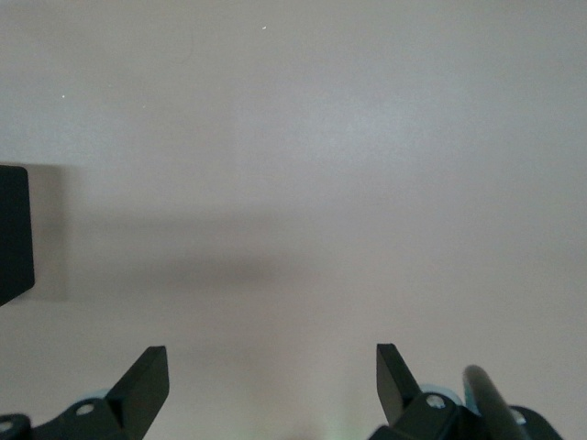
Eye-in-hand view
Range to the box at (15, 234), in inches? 22.9 inches
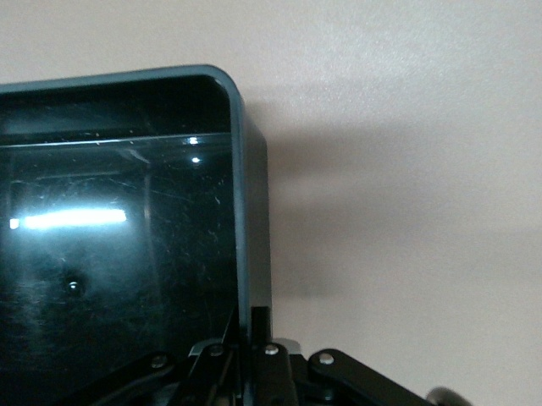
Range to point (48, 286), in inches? 10.0 inches
